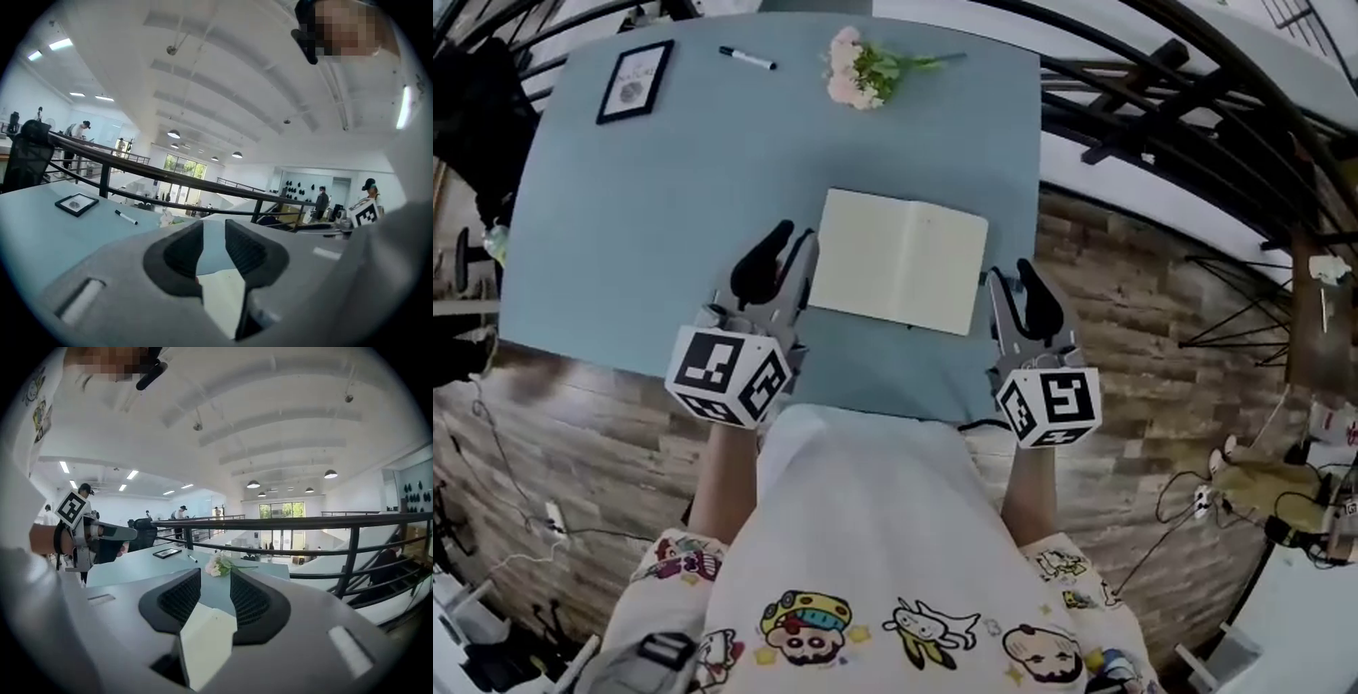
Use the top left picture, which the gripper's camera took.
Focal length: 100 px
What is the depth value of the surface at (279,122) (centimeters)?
Along the camera's viewing axis, the surface at (279,122) is 331.0 cm out.
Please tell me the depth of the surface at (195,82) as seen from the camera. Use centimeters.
The surface at (195,82) sits 243.8 cm from the camera.
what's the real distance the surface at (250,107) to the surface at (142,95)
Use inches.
The distance of the surface at (250,107) from the surface at (142,95) is about 148.8 in.
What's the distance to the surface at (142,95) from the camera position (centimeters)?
The surface at (142,95) lies at roughly 257.8 cm from the camera.
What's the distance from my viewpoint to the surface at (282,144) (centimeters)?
The surface at (282,144) appears at a camera distance of 403.5 cm.
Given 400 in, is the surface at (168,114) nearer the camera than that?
yes
